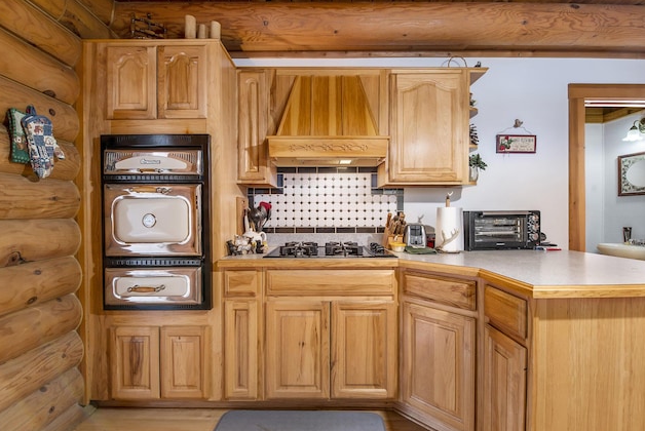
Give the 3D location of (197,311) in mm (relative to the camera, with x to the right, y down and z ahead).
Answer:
(-788, 605, 1966)

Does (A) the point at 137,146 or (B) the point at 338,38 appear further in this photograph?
(B) the point at 338,38

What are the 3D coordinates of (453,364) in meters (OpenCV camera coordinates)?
(0.72, 0.82, 1.73)

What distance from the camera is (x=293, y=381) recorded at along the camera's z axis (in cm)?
198

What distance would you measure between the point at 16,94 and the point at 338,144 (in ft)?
5.61

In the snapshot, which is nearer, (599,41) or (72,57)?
(72,57)

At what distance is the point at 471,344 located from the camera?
1654 millimetres

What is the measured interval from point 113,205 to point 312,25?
6.13ft

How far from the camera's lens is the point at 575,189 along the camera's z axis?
2664 millimetres

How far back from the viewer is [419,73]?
2.30 m

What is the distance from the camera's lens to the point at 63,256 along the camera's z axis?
6.04 ft

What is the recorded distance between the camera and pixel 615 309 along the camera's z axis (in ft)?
4.15

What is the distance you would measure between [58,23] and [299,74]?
145cm

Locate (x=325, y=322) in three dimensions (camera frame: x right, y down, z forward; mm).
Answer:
(15, 677, 1972)

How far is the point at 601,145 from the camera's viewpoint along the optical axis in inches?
163

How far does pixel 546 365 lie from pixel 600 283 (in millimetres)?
390

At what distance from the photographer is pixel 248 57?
2636 millimetres

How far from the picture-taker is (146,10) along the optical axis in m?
2.27

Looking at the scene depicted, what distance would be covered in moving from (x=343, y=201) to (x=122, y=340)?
184cm

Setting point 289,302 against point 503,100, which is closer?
point 289,302

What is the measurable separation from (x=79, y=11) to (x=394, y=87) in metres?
2.11

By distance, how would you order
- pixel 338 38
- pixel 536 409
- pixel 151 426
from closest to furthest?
pixel 536 409 → pixel 151 426 → pixel 338 38

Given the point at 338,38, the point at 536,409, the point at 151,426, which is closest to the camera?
the point at 536,409
